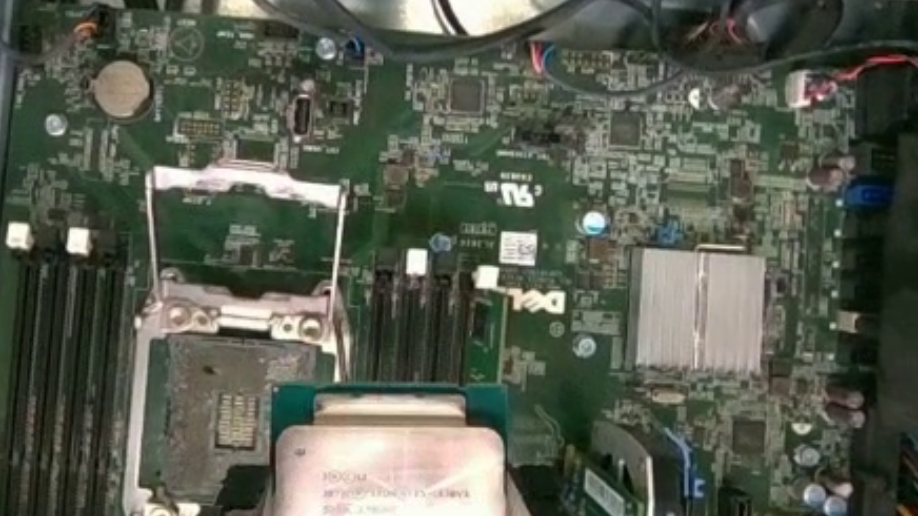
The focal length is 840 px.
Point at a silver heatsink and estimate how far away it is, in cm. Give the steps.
Position in the image: (697, 300)
Edge pixels: (632, 309), (763, 314)
Apparent size = sqrt((763 - 632)^2 + (314 - 309)^2) = 131 px
Physical size: about 4.6 cm
Depth = focal length * physical size / apparent size = 840 * 4.6 / 131 = 29.5 cm
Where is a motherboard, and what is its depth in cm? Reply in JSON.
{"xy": [624, 262], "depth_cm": 29.9}
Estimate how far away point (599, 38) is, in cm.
31.4
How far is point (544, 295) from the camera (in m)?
0.30
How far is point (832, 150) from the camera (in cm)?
30.2
